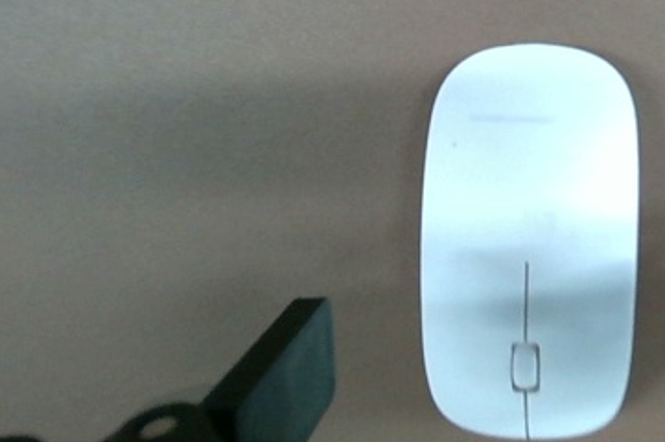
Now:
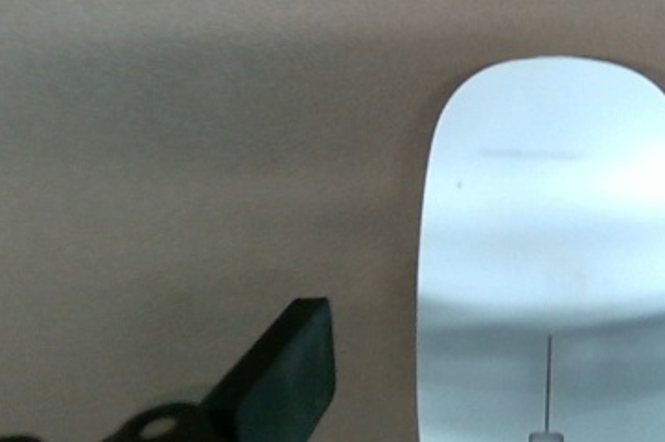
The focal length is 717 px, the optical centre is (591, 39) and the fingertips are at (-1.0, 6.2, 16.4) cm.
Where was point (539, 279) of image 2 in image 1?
[518, 217]
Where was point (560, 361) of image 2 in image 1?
[536, 288]
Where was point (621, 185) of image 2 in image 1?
[583, 144]
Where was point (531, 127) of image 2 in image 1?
[511, 99]
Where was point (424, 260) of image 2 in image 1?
[427, 205]
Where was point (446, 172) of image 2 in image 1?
[444, 135]
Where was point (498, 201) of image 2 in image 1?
[485, 157]
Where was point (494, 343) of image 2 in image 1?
[484, 272]
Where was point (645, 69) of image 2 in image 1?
[604, 53]
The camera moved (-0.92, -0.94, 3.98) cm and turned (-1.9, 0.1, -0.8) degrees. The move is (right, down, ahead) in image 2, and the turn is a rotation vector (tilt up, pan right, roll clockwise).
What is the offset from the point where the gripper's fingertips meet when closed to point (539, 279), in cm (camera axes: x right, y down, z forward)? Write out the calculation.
Match in image 1: (518, 217)
Lens distortion: small
Corrected for the turn = (518, 217) rotated by (1.9, -0.1, 0.8) degrees = (515, 191)
Shift in y = 191 − 279 = -88 px
Pixels from centre = 191 − 39 = 152 px
Depth = (focal length × move down − pixels from centre × move ahead) ÷ shift = (717 × (-0.94) − 152 × 3.98) ÷ (-88) = (-673.98 − 604.96) ÷ (-88) = -1278.94 ÷ (-88) = 14.5 cm
Right of the camera = (x − centre x) × depth ÷ focal length = (539 − 591) × 14.5 ÷ 717 = -1.1 cm
Down from the camera = (y − centre y) × depth ÷ focal length = (279 − 39) × 14.5 ÷ 717 = 4.9 cm
From the fingertips = (right, down, depth) − fingertips = (-1.1, 4.9, 14.5) − (-1.0, 6.2, 16.4) = (-0.1, -1.3, -1.9) cm
Between the fingers? maybe
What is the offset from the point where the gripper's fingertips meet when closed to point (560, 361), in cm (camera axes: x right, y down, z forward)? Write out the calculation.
Match in image 1: (536, 288)
Lens distortion: small
Corrected for the turn = (536, 288) rotated by (1.9, -0.1, 0.8) degrees = (532, 261)
Shift in y = 261 − 361 = -100 px
Pixels from centre = 261 − 39 = 222 px
Depth = (focal length × move down − pixels from centre × move ahead) ÷ shift = (717 × (-0.94) − 222 × 3.98) ÷ (-100) = (-673.98 − 883.56) ÷ (-100) = -1557.54 ÷ (-100) = 15.6 cm
Right of the camera = (x − centre x) × depth ÷ focal length = (560 − 591) × 15.6 ÷ 717 = -0.7 cm
Down from the camera = (y − centre y) × depth ÷ focal length = (361 − 39) × 15.6 ÷ 717 = 7.0 cm
From the fingertips = (right, down, depth) − fingertips = (-0.7, 7.0, 15.6) − (-1.0, 6.2, 16.4) = (0.3, 0.8, -0.8) cm
Between the fingers? yes
